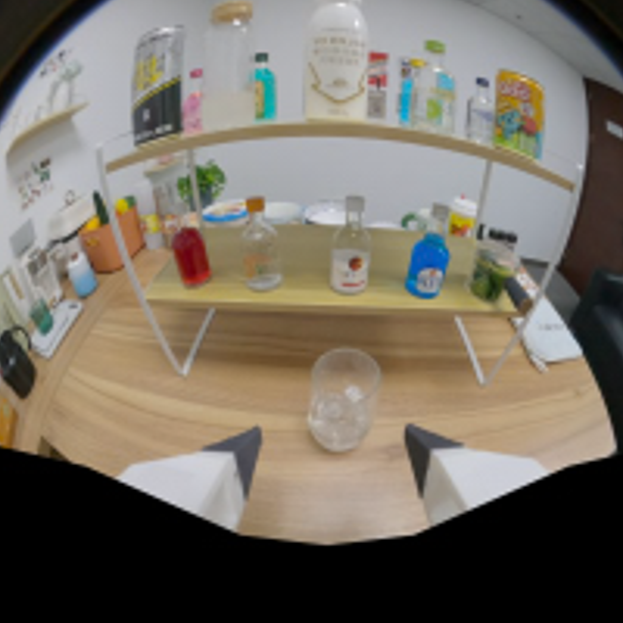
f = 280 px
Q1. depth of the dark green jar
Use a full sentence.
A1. Judging by eye, the dark green jar is 24.1 centimetres from the camera.

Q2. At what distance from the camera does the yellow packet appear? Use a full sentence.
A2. Relative to the camera, the yellow packet sits at a depth of 13.1 centimetres.

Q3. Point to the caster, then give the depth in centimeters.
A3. I don't see a caster.

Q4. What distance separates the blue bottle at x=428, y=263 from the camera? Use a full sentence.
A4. In camera coordinates, the blue bottle at x=428, y=263 has a depth of 24.7 centimetres.

